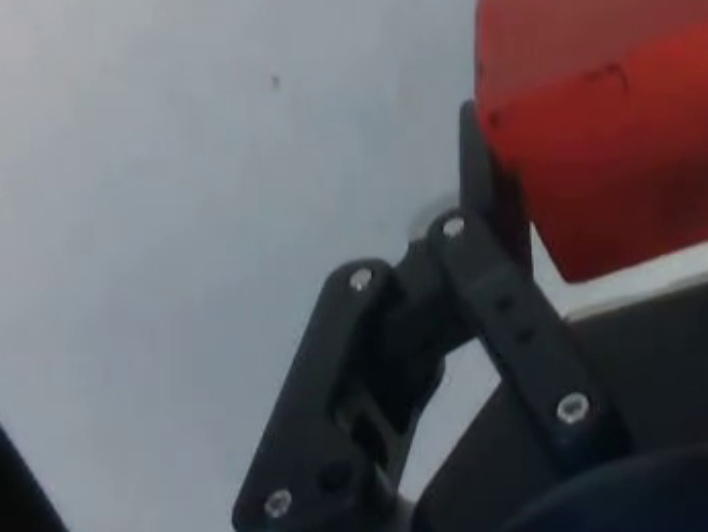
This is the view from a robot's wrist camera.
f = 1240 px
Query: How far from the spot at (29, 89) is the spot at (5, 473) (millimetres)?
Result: 246 mm
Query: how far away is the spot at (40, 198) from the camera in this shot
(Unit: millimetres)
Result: 477 mm
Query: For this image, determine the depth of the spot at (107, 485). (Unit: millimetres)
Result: 580 mm
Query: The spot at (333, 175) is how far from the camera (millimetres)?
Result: 448 mm
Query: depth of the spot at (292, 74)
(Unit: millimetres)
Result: 424 mm
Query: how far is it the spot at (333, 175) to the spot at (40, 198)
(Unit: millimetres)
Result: 113 mm
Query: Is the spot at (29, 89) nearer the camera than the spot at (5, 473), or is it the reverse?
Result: The spot at (29, 89)
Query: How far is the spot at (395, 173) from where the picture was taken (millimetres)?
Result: 443 mm
